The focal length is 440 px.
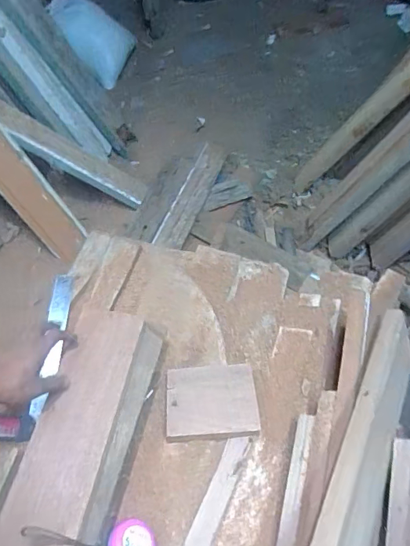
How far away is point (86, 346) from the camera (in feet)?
2.314

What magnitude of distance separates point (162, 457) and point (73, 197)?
1217mm

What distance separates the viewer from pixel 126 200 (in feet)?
5.495

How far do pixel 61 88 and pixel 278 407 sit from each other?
1.400m

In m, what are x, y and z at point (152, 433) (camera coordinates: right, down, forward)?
(-0.088, 0.260, 0.727)

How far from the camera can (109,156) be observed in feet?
6.007

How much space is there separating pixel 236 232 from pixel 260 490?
1.071 m

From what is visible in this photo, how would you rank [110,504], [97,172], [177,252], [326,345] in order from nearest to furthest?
[110,504]
[326,345]
[177,252]
[97,172]

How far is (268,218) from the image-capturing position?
166.7cm

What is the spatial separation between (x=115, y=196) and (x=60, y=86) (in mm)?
453

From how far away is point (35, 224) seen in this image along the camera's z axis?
5.314 feet

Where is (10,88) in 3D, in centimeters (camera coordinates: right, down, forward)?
(-72.9, -68.9, 155.0)

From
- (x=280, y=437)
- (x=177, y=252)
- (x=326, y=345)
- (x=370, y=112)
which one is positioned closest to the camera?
(x=280, y=437)

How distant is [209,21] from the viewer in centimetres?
245.4

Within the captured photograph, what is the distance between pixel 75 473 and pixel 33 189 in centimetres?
118.0

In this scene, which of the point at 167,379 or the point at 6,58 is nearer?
the point at 167,379

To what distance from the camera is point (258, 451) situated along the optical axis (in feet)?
2.313

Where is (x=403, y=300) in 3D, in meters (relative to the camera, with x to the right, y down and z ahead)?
(0.618, 0.080, 1.422)

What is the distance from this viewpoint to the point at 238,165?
5.994ft

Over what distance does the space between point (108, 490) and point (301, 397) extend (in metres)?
0.332

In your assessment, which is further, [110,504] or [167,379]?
[167,379]

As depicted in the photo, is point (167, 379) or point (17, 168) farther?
point (17, 168)

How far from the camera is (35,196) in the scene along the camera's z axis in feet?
5.098
